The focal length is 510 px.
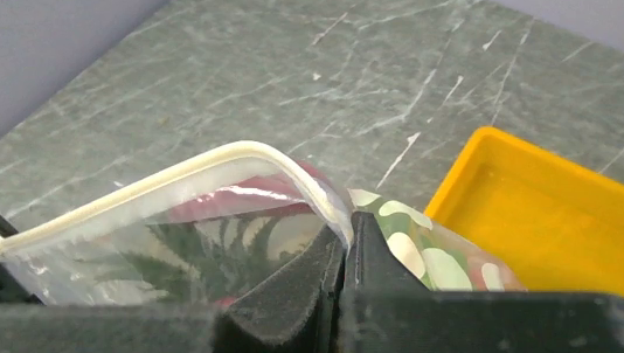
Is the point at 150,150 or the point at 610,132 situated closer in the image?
the point at 610,132

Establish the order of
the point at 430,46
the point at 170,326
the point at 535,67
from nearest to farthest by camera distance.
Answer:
the point at 170,326 → the point at 535,67 → the point at 430,46

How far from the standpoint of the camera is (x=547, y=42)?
69.7cm

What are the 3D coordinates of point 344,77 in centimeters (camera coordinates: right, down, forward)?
(4.8, -14.3, 72.9)

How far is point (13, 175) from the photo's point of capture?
74.7cm

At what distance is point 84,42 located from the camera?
2.740ft

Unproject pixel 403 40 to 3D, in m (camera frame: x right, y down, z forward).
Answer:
(0.139, -0.205, 0.746)

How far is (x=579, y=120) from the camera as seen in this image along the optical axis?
2.049 ft

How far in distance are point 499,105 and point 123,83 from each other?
55.6cm

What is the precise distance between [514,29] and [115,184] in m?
0.606

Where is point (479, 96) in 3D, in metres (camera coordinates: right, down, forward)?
(0.231, -0.110, 0.671)

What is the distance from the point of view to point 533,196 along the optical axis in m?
0.582

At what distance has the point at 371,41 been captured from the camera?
756 mm

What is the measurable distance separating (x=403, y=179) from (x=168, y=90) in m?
0.381

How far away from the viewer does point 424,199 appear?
2.006ft

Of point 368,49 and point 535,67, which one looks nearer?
point 535,67

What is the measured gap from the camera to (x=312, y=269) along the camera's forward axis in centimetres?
9.7

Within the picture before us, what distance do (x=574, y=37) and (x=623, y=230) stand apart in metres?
0.308

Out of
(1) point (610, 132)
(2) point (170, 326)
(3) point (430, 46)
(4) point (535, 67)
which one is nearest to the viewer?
(2) point (170, 326)

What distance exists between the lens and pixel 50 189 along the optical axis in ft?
2.375

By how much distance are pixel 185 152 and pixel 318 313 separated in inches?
26.05

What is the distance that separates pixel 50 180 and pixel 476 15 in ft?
2.144

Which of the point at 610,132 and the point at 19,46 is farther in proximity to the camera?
the point at 19,46
